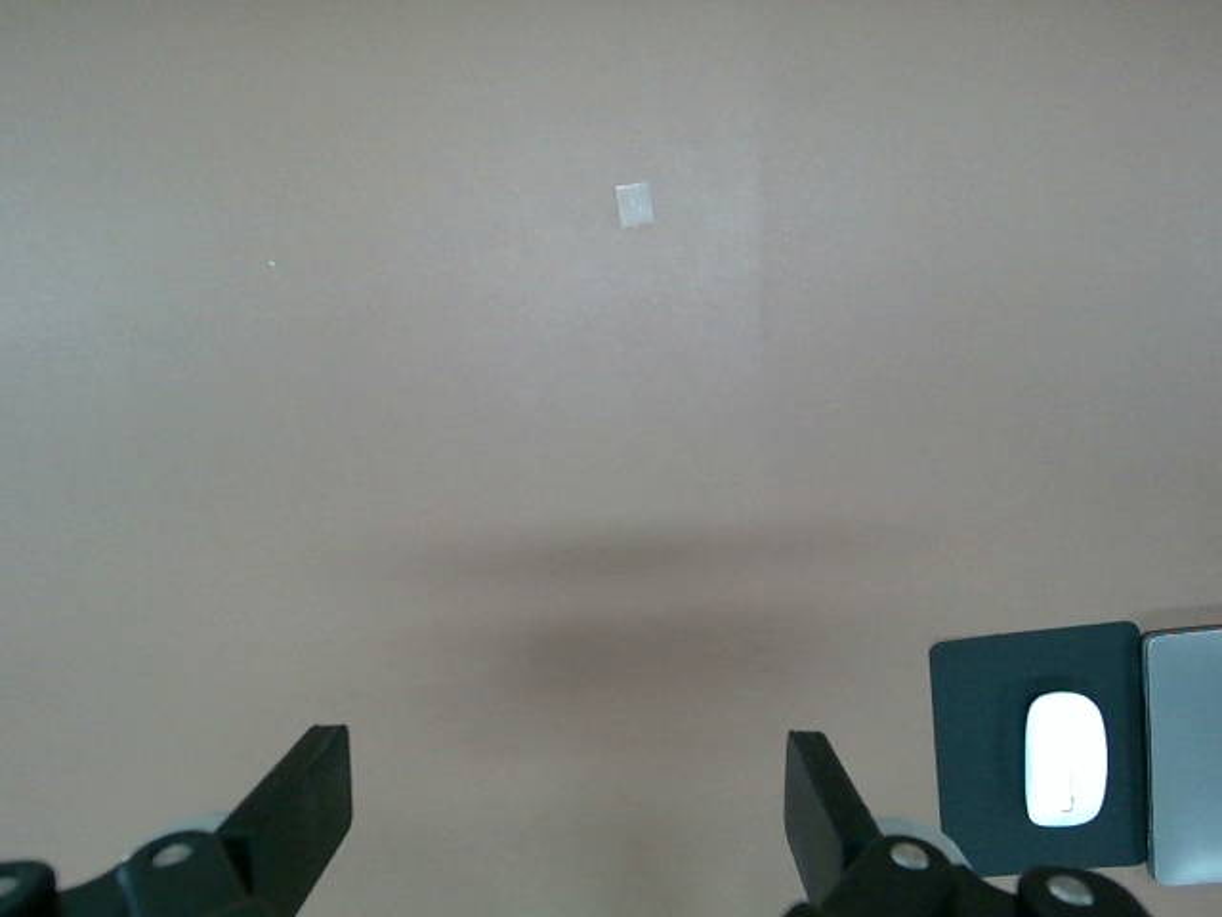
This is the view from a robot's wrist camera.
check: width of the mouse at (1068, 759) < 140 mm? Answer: Yes.
